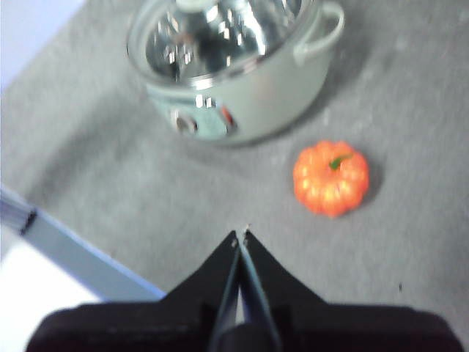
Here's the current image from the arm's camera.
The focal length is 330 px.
Operator: Compute the offset of the lid from the fingertips (where they meet when closed) in the camera frame, x right, y down, z forward, in inches.
Robot: -3.2, -8.8, 14.2
Operator: What are the components, in inches, of the vector that starts at the fingertips and ends at the pumpkin? Use camera axes x right, y down, z forward.
Robot: 3.7, -0.8, 8.2
